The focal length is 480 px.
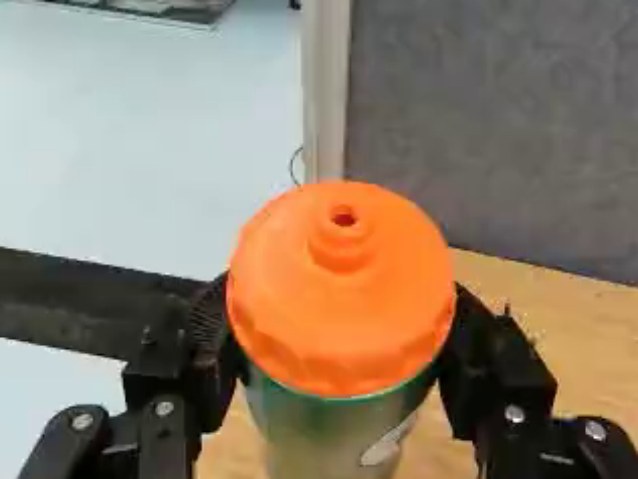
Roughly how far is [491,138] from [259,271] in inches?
16.46

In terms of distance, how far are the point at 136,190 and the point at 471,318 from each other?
1.665 meters

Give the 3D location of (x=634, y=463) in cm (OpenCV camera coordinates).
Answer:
(7.3, 5.2, 11.2)

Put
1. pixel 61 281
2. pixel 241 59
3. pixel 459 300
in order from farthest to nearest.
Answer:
pixel 241 59, pixel 61 281, pixel 459 300

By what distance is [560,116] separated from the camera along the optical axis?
43.4cm

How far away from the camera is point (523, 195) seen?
509 mm

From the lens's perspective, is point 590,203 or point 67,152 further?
point 67,152

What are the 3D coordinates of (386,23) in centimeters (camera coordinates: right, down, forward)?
(6.1, -19.6, 41.9)

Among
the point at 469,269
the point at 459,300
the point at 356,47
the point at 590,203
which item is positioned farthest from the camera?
the point at 469,269

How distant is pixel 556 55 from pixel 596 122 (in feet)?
0.259

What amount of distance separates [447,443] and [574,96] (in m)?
0.327

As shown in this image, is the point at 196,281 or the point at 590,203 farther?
the point at 196,281

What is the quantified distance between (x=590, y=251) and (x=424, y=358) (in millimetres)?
503

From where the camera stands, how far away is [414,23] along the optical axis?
1.351 feet

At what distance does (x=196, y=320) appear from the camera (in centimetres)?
15.2

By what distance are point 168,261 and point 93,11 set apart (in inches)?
76.18

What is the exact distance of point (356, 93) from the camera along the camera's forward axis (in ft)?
1.573

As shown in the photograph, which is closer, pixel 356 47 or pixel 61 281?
pixel 356 47

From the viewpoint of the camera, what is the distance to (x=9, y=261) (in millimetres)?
1463

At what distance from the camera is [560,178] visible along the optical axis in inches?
18.99

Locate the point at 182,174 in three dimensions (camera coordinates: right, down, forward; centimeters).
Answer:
(-48.7, -23.4, 172.0)

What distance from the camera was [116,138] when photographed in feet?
6.124

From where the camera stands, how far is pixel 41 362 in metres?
1.248
